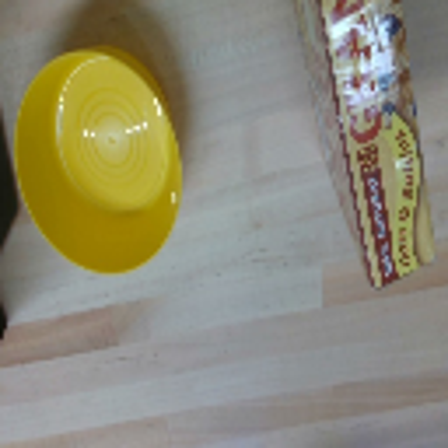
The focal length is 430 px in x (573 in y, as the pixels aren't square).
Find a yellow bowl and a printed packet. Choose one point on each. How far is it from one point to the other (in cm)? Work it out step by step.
Yellow bowl: pixel (96, 162), depth ≈ 34.9 cm
Printed packet: pixel (372, 131), depth ≈ 21.8 cm
Difference across the image ≈ 17.8 cm
Depth difference = 34.9 - 21.8 = 13.1 cm
Total distance = √(difference across the image² + depth difference²) = √(17.8² + 13.1²) = 22.1 cm
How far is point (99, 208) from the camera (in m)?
0.361
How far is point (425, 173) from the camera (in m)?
0.353
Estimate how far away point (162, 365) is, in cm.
42.9
